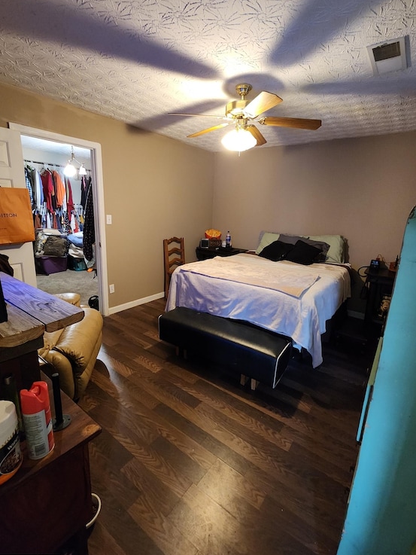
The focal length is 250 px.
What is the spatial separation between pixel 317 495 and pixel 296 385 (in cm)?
84

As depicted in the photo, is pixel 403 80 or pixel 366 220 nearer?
pixel 403 80

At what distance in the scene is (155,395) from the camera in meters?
1.97

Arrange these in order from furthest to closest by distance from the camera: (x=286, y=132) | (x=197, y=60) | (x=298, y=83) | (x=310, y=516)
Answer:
1. (x=286, y=132)
2. (x=298, y=83)
3. (x=197, y=60)
4. (x=310, y=516)

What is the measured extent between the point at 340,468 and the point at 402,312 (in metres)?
1.31

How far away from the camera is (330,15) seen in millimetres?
1274

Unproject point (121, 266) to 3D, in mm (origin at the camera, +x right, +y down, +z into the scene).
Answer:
(-1167, -163, 3396)

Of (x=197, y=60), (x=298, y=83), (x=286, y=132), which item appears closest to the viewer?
(x=197, y=60)

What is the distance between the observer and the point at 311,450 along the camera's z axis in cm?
159

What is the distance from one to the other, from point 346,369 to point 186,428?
1.59 meters

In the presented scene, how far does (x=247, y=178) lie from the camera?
423 centimetres

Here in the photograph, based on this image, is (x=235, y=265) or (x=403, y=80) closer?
(x=403, y=80)

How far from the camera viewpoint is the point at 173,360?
241cm

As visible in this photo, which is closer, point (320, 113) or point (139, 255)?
point (320, 113)

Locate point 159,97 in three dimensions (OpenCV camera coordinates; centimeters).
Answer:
(-45, -167, 226)

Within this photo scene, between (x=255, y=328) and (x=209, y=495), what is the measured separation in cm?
115

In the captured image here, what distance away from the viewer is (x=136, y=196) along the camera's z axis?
11.0ft

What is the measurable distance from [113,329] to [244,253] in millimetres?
2124

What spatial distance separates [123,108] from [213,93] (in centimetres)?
102

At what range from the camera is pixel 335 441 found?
1660 mm

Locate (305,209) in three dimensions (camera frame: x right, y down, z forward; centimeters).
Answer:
(147, -103, 380)

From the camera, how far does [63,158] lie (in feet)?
18.5

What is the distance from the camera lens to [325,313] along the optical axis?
2.30 m
